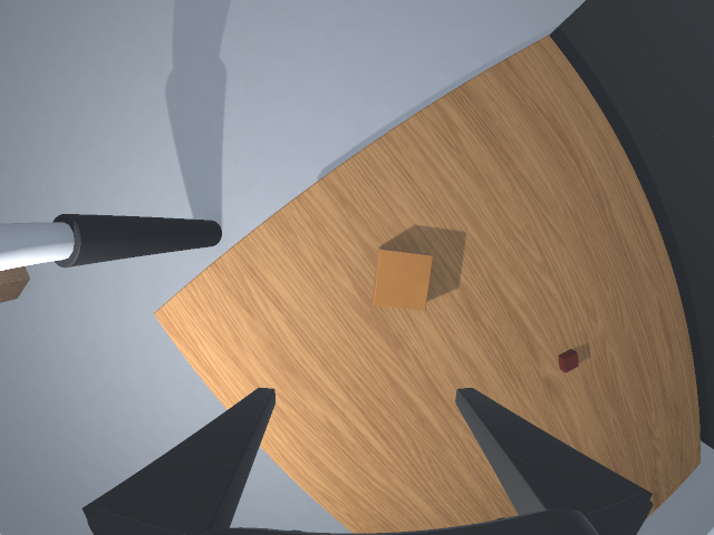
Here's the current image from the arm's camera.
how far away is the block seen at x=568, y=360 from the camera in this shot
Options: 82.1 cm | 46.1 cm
46.1 cm
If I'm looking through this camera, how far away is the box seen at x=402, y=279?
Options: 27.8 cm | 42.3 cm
42.3 cm
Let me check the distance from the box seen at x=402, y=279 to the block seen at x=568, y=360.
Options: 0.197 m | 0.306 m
0.306 m
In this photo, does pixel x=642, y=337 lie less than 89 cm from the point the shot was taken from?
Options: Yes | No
Yes
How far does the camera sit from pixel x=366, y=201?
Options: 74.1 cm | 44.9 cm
44.9 cm
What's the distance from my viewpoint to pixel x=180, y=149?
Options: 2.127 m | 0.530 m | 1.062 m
1.062 m
